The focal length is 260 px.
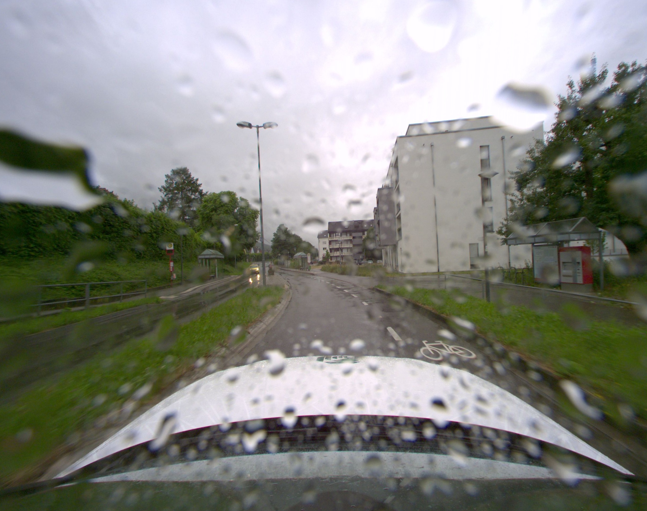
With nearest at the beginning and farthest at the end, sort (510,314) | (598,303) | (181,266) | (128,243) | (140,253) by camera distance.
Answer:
(510,314) → (598,303) → (128,243) → (140,253) → (181,266)

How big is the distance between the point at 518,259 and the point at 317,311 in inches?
943

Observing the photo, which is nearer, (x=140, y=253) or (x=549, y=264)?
(x=549, y=264)

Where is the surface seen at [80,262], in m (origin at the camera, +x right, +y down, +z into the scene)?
(-12.56, 0.36, 13.90)

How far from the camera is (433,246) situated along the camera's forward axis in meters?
24.5

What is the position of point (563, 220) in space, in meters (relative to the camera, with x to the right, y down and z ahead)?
(10.36, -1.50, 10.70)

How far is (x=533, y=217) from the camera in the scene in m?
11.8

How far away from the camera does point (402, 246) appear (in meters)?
25.9

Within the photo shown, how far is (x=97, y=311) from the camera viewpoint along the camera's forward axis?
873 cm

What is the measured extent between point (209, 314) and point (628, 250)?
18.2 meters

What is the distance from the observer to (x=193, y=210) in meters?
59.0

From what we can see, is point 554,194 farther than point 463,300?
Yes

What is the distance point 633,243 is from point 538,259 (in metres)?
3.93

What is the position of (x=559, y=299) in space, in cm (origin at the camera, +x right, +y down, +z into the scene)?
(875, 162, 916)

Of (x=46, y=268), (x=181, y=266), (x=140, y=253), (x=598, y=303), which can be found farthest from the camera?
(x=181, y=266)

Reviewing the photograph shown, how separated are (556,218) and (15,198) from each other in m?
23.8

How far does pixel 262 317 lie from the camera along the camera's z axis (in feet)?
21.6

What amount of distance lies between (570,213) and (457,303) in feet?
29.8

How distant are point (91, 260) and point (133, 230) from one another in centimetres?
433

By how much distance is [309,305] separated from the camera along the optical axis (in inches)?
359

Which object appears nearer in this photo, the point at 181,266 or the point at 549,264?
the point at 549,264

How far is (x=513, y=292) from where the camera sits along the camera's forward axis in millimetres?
10831

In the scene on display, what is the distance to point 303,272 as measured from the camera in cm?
3745
